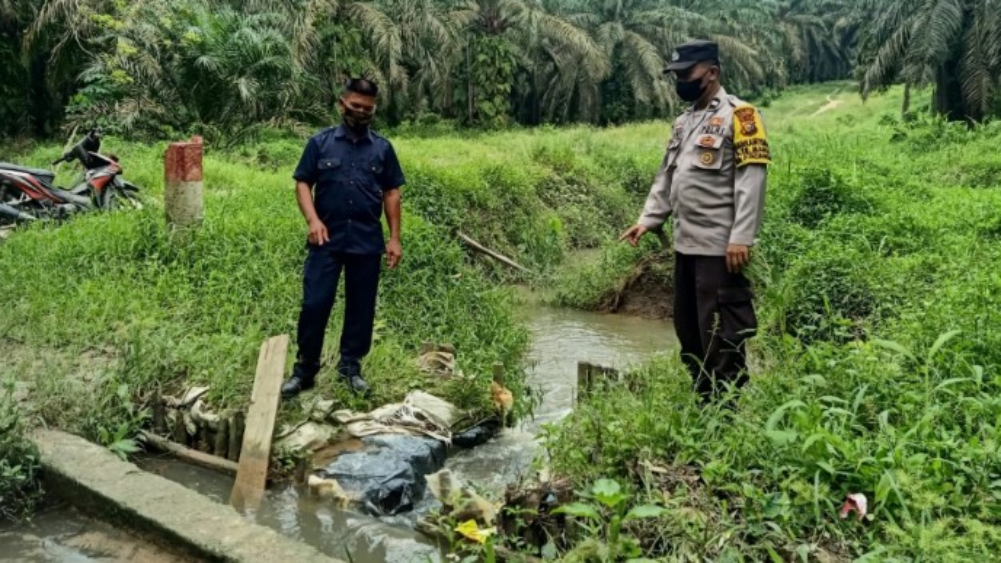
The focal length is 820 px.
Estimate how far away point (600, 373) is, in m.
4.641
